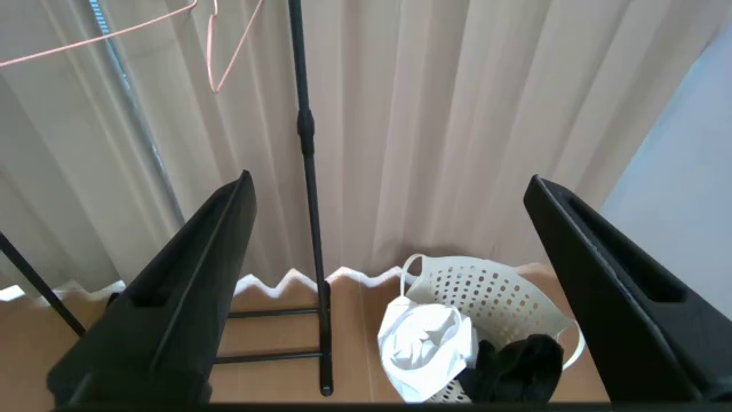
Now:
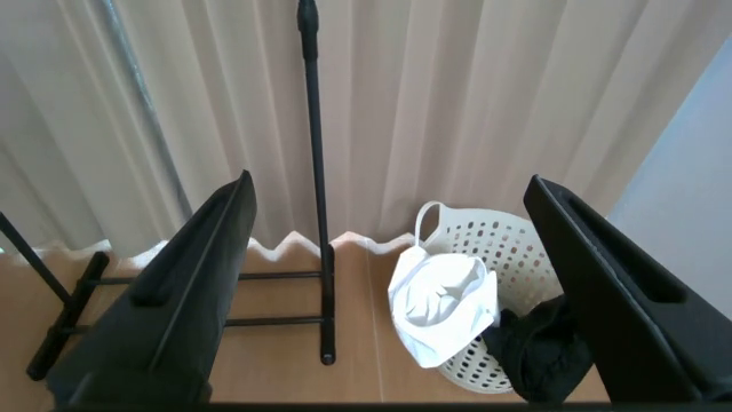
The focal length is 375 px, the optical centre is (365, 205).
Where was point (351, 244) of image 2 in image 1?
[345, 278]
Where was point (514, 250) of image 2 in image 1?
[489, 289]
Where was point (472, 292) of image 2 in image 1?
[450, 339]
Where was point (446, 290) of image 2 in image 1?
[428, 334]
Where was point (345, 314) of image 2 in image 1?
[341, 347]
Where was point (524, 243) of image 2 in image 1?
[498, 284]
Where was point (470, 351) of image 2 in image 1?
[449, 387]
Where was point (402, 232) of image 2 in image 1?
[391, 266]
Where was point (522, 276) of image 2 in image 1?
[497, 312]
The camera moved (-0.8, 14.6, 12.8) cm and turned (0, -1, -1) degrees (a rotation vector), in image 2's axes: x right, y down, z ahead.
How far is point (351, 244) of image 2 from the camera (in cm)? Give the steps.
Same point in image 1: (345, 278)
Lens distortion: small
With the camera's turn undone = (345, 278) rotated by (0, 1, 1) degrees = (350, 278)
Shift in y = 278 - 244 = 34 px
Pixels from centre = 278 - 205 = 73 px
Depth = (focal length * move down - pixels from centre * move ahead) / shift = (375 * 14.6 - 73 * 12.8) / 34 = (5475 - 934.4) / 34 = 4540.6 / 34 = 133.5 cm
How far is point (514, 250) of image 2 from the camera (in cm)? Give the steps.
Same point in image 1: (489, 289)
Lens distortion: small
With the camera's turn undone = (489, 289) rotated by (0, 1, 1) degrees = (495, 292)
Shift in y = 292 - 250 = 42 px
Pixels from centre = 292 - 205 = 87 px
Depth = (focal length * move down - pixels from centre * move ahead) / shift = (375 * 14.6 - 87 * 12.8) / 42 = (5475 - 1113.6) / 42 = 4361.4 / 42 = 103.8 cm
